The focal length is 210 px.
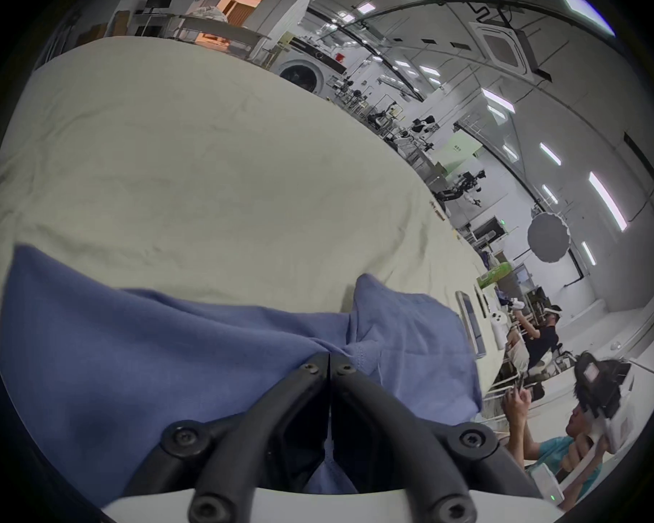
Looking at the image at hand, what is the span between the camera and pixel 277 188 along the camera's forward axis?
0.194 meters

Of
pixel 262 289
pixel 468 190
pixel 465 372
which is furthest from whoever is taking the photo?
pixel 468 190

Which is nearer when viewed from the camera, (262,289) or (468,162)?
(262,289)

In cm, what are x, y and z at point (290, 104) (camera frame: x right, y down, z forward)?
(-9.2, -38.5, 40.1)

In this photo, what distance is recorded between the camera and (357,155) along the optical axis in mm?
456

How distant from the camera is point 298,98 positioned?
1.609ft

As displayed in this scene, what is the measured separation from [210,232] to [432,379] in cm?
23.3

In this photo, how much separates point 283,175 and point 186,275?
15.6cm

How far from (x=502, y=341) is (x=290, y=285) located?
0.688 meters

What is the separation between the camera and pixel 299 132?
0.318 metres

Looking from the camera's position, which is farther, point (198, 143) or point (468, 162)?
point (468, 162)

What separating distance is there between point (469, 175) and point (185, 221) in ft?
16.058

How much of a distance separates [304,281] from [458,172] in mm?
5750

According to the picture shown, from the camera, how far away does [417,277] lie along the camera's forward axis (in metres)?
0.296

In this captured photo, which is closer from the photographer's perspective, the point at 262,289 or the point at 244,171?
the point at 262,289

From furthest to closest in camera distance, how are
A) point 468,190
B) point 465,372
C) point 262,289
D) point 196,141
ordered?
point 468,190
point 465,372
point 196,141
point 262,289

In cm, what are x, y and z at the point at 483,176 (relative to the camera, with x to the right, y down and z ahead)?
(332.0, -185.3, 329.1)

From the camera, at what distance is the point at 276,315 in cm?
12.0

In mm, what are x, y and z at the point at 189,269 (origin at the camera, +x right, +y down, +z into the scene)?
(-82, 4, 105)

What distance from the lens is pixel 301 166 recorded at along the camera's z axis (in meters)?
0.248

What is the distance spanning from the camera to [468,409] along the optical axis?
0.157m

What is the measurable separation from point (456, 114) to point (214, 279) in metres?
8.444

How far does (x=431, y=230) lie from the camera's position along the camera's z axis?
0.514 metres
